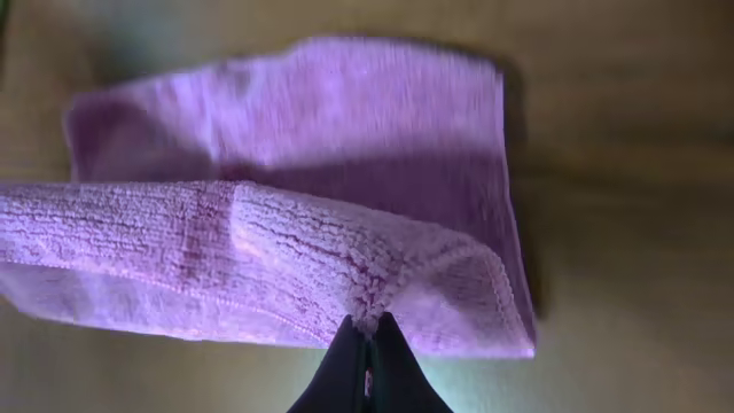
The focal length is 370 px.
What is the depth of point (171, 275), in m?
0.159
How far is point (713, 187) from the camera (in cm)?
12.8
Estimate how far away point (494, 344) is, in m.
0.148
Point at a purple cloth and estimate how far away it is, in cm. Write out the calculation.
Location: (250, 121)
Endpoints: (262, 342), (279, 55)
Span in pixels = √((279 − 262)² + (342 − 55)²) = 288 px
Real span ≈ 14.8 cm
Depth = focal length × real span ÷ span in pixels = 370 × 14.8 ÷ 288 = 19.0 cm
